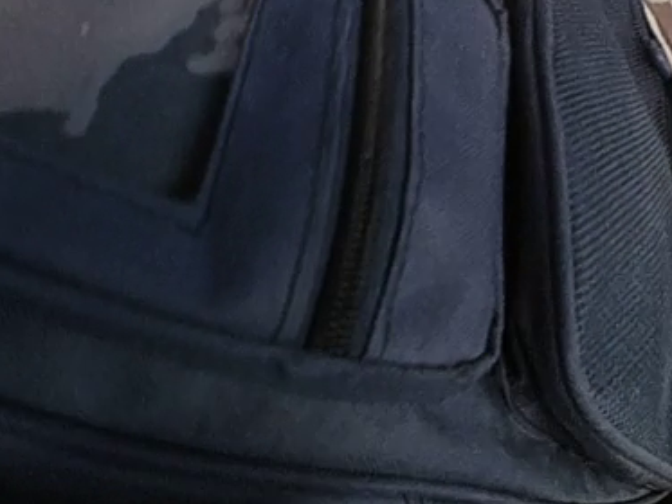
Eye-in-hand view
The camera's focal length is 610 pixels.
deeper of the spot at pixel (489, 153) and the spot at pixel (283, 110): spot at pixel (489, 153)
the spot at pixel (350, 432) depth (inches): 4
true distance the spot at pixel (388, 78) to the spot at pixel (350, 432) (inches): 3
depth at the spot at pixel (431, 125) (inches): 5
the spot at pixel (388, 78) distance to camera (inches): 5
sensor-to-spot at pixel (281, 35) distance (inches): 4
